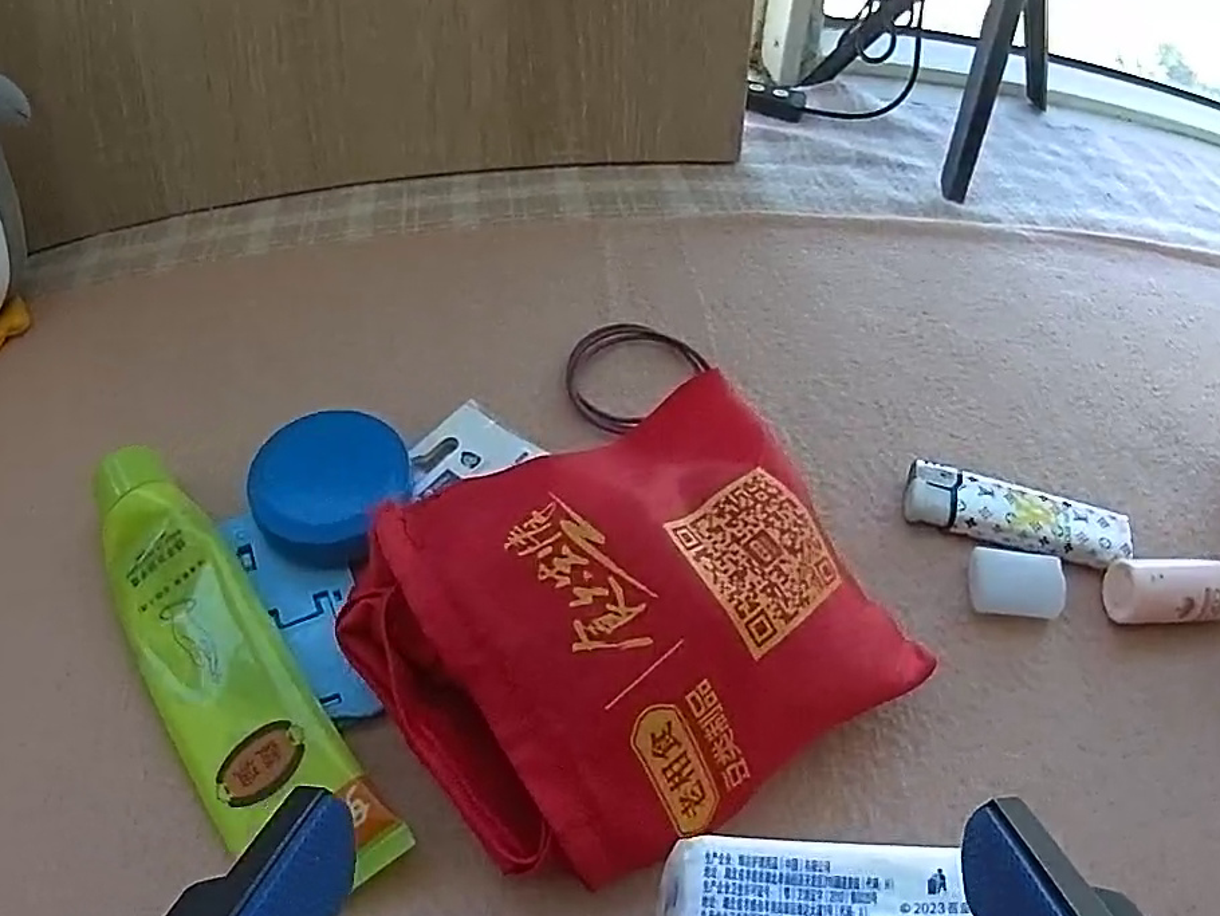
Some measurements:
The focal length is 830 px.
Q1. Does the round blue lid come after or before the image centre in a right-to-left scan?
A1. After.

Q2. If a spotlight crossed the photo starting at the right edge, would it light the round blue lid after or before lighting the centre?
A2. After.

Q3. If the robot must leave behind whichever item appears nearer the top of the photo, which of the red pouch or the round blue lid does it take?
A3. The red pouch.

